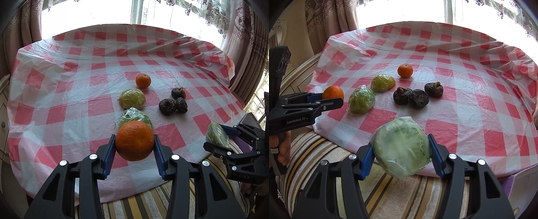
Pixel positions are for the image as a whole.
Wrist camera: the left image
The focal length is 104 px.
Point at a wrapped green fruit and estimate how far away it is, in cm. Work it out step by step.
Position in the image: (134, 117)
Edges: (118, 118), (149, 118)
Size in pixels = 149 − 118 = 31 px
True size ≈ 5.2 cm
Distance = focal length × true size / size in pixels = 104 × 5.2 / 31 = 17.4 cm
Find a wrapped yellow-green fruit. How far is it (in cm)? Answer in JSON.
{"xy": [132, 99], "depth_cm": 20.9}
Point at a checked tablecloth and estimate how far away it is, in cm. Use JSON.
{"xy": [58, 94], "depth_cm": 23.6}
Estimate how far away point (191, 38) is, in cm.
47.3
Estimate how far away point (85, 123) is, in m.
0.189
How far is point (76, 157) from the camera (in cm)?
14.2
